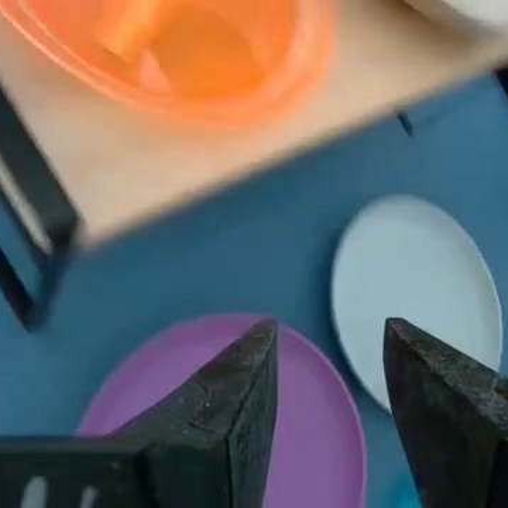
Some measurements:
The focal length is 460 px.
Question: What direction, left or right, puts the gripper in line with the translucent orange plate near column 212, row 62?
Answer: left

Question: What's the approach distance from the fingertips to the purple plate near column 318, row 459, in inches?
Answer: 5.9 inches

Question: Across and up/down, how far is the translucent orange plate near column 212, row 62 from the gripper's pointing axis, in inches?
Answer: left by 1.8 inches, up by 2.6 inches

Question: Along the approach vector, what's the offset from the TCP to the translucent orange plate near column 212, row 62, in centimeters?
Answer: 10.3 centimeters

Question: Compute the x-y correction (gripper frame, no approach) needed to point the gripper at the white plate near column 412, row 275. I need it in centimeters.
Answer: right by 8.9 centimeters, down by 9.6 centimeters

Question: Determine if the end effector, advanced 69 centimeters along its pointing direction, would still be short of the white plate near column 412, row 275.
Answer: no

